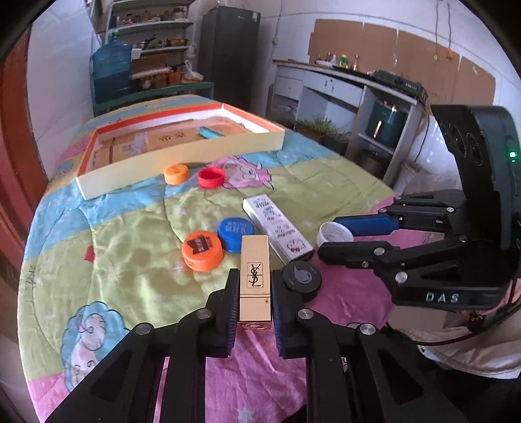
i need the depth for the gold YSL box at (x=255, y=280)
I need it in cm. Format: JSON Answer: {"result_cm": 11.2}
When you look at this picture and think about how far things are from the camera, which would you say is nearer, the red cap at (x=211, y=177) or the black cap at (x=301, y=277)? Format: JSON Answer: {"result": "black cap"}
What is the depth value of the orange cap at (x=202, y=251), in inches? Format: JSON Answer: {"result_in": 5.3}
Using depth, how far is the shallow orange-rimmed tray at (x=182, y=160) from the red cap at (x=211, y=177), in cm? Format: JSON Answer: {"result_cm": 4.6}
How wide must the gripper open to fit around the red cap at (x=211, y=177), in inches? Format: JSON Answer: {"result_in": 1.2}
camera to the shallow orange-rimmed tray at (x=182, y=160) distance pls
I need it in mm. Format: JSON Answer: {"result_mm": 225}
